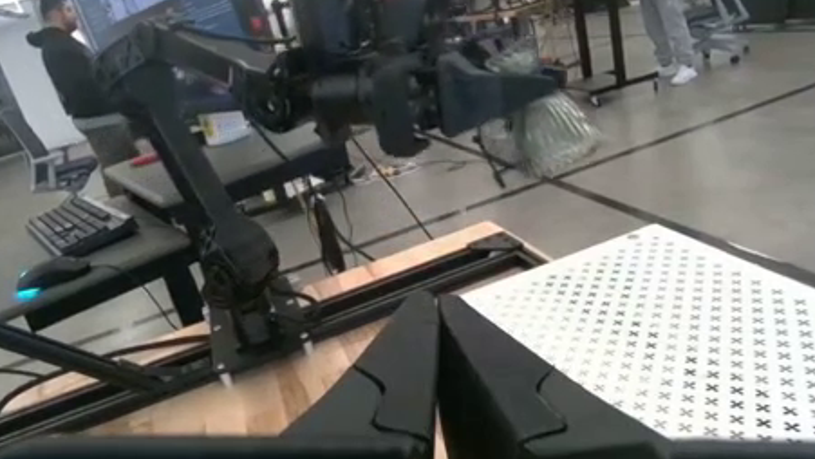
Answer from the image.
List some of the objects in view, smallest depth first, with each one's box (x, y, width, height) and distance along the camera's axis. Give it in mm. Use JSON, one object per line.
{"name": "black computer mouse", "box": [18, 257, 72, 38], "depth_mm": 998}
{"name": "black keyboard", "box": [27, 197, 110, 60], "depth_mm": 1186}

